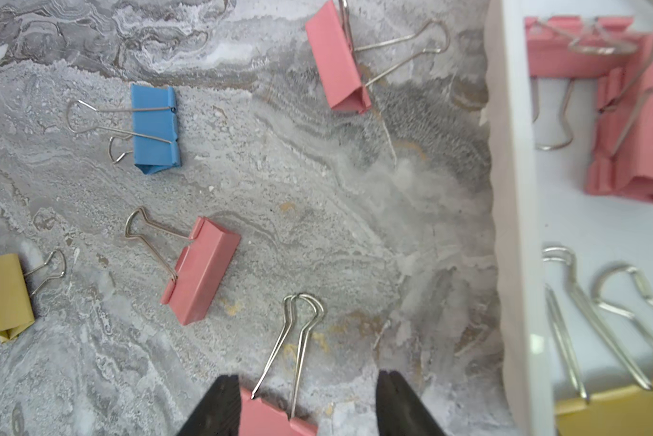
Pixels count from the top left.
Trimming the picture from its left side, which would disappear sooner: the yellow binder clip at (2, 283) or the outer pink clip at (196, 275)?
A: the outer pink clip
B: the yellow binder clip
B: the yellow binder clip
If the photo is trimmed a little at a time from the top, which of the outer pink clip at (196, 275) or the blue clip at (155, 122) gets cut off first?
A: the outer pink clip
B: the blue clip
B: the blue clip
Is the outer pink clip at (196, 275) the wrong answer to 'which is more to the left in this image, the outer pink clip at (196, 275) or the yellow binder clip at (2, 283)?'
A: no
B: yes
B: yes
